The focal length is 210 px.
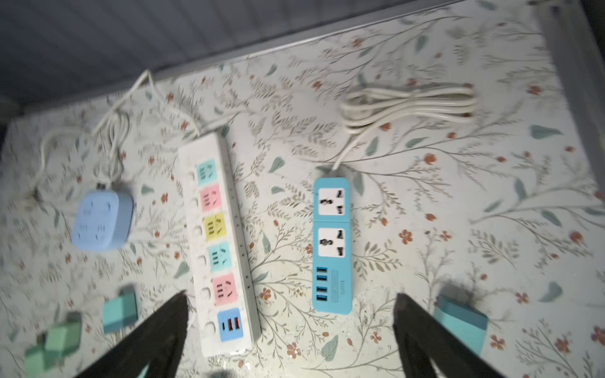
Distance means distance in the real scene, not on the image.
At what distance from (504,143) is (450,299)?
198mm

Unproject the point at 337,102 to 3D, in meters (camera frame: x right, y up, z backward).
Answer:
(0.074, 0.123, -0.341)

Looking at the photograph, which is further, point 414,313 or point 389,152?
point 389,152

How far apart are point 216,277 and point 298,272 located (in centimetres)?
11.7

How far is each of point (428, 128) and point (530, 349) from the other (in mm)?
259

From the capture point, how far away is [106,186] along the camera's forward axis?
401mm

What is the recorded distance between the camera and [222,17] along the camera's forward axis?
37.7 centimetres

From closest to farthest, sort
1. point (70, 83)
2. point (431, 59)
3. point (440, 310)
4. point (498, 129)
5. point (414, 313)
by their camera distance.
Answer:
1. point (414, 313)
2. point (440, 310)
3. point (498, 129)
4. point (431, 59)
5. point (70, 83)

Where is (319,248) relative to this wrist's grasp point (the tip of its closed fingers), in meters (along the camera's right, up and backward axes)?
(0.037, -0.027, -0.181)

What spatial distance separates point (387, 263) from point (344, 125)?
192 millimetres

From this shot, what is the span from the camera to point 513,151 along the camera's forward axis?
0.881ft

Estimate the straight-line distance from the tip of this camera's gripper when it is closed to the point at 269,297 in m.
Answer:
0.239

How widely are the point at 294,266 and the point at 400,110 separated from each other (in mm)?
253

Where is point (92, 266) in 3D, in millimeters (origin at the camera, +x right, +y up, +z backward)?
(-374, -146, -398)

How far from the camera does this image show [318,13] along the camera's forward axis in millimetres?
379

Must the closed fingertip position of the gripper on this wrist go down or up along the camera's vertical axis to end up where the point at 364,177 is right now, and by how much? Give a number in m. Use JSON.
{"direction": "up", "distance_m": 0.059}

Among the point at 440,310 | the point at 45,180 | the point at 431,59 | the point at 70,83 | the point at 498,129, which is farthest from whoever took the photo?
the point at 70,83

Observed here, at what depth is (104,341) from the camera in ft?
1.188

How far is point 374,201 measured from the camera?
299 mm

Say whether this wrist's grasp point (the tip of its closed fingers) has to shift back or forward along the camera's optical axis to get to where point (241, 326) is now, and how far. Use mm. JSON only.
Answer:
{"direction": "forward", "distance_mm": 186}

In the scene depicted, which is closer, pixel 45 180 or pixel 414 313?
pixel 414 313

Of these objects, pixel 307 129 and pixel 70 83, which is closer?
pixel 307 129

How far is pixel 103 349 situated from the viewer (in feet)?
1.180

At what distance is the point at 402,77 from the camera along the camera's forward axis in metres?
0.323

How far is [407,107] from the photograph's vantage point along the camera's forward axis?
286mm

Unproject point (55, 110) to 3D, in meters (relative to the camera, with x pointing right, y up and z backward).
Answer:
(-0.573, 0.169, -0.515)

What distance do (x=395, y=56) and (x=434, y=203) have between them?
0.718 ft
